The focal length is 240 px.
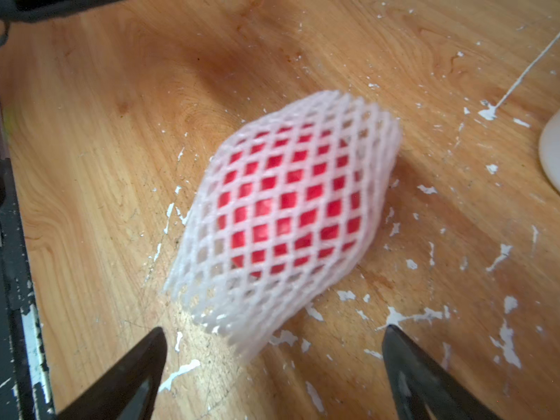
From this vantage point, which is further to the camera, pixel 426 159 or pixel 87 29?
pixel 87 29

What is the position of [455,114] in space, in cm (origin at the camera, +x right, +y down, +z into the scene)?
(13.2, -6.7, 17.8)

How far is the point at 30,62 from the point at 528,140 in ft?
1.653

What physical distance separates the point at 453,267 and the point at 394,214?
0.141 feet

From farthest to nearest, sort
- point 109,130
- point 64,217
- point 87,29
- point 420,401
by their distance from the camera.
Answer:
point 87,29 > point 109,130 > point 64,217 > point 420,401

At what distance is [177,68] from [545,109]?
12.18 inches

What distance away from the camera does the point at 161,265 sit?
0.168m

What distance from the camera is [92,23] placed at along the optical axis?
28.6 centimetres

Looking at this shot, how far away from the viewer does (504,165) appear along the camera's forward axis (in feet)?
0.527

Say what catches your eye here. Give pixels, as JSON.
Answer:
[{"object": "netted apple", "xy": [285, 210]}]

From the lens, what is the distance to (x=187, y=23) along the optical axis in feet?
0.854

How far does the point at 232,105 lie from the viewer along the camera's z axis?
210 mm

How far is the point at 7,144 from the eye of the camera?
0.232m

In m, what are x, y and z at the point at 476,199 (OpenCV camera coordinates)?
(0.128, -0.007, 0.155)

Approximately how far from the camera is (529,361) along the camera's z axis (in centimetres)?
12.5

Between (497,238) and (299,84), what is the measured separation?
0.581 ft

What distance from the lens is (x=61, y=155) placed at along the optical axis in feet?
0.714

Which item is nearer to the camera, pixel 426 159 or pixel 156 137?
pixel 426 159
